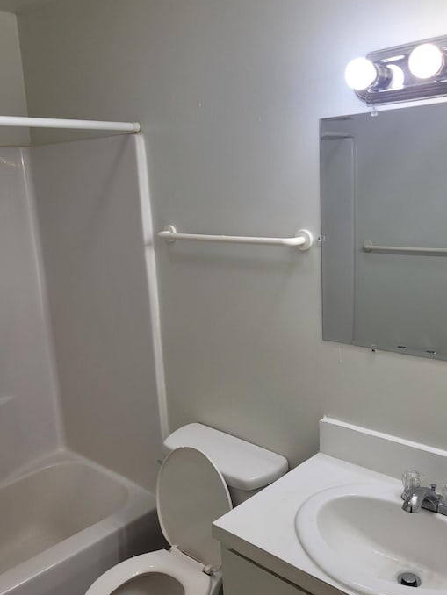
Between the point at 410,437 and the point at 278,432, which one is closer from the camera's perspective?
the point at 410,437

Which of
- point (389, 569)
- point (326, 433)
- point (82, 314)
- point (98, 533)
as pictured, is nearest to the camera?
point (389, 569)

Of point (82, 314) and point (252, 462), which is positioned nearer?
point (252, 462)

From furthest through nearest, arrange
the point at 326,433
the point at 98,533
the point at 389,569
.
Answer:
the point at 98,533
the point at 326,433
the point at 389,569

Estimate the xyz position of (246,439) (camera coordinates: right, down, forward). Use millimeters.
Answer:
(79, 491, 1990)

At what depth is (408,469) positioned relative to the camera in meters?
1.52

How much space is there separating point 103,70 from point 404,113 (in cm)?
122

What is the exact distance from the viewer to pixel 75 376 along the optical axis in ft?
8.83

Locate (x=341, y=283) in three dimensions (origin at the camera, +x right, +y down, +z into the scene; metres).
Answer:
(0.33, -0.04, 1.61)

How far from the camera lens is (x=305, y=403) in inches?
69.9

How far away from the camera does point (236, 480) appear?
1.78m

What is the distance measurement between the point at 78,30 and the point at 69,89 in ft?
0.72

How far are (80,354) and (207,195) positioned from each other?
3.60ft

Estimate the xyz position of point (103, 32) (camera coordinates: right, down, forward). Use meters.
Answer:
(-0.43, -0.94, 2.14)

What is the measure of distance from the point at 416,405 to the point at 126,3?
1.61m

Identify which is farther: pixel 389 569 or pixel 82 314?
pixel 82 314

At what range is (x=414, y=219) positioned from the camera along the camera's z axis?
4.69 feet

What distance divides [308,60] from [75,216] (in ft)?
4.08

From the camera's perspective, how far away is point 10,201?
2.60m

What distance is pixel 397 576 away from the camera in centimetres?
135

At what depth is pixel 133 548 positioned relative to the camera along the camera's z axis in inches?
86.8

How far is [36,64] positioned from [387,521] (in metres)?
2.19

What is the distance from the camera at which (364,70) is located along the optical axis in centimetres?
137
